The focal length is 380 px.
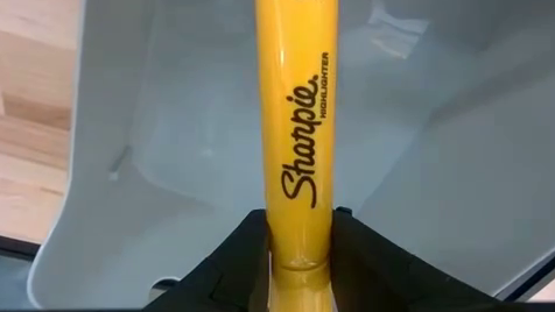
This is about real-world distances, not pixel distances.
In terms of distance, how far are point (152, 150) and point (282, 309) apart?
0.12 m

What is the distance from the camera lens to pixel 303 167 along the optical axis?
0.283 ft

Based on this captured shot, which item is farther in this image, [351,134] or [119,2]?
[351,134]

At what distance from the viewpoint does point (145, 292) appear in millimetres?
157

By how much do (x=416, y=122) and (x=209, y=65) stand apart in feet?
0.30

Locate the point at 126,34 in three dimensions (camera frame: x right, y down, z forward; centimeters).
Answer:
(-6.1, -4.9, 15.3)

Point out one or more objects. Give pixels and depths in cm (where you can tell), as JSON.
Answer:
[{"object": "clear tray", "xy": [457, 133]}, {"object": "barrel", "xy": [299, 257], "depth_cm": 9.3}]

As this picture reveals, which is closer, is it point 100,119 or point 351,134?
point 100,119

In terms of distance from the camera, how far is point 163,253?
172 millimetres

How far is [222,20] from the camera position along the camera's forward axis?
0.15 meters

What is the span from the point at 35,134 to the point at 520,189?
0.21 metres

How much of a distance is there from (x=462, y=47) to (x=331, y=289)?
0.11 metres

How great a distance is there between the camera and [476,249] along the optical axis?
12.8cm

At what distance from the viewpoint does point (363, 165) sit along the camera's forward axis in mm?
186

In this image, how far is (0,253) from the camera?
23.9 cm

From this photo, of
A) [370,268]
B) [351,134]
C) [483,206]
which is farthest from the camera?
[351,134]

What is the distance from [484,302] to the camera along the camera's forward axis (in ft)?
0.20

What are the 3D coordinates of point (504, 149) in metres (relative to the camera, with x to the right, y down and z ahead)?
(0.075, -0.002, 0.127)
